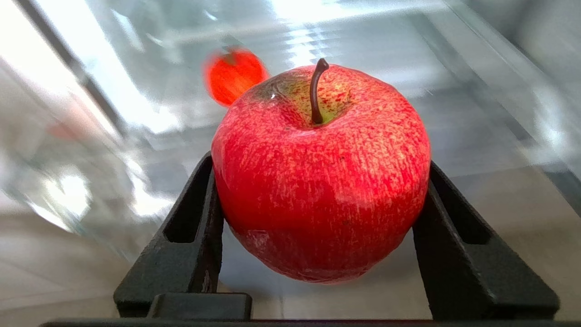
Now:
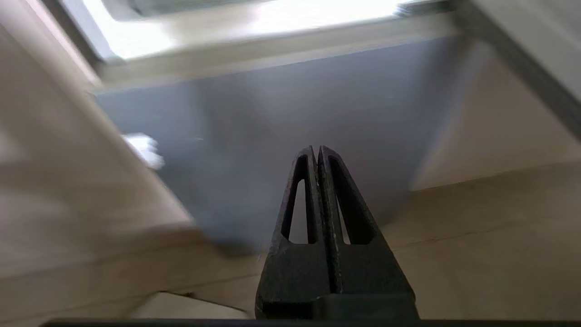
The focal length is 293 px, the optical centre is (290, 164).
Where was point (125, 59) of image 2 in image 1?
[153, 134]
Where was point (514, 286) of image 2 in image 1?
out of view
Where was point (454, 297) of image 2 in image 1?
out of view
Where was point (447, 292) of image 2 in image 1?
out of view
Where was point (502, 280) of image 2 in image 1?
out of view
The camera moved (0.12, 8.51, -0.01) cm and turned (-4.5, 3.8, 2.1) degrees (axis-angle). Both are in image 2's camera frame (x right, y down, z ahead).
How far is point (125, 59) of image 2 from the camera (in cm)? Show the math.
Match in image 1: (153, 134)
Lens distortion: small
Corrected for the turn = (153, 134) rotated by (4.5, -3.8, -2.1) degrees = (125, 115)
Parallax in y = 115 - 59 = 56 px
Pixels from centre = 115 - 164 = -49 px
Depth = (focal length · move down - pixels from centre · move ahead) / parallax = (293 · 8.51 - (-49) · (-0.01)) / 56 = (2493.43 - 0.49) / 56 = 2492.94 / 56 = 44.5 cm
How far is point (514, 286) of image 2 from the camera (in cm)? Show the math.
Match in image 1: out of view, so can't triangulate
Depth by eye ≈ 88.4 cm
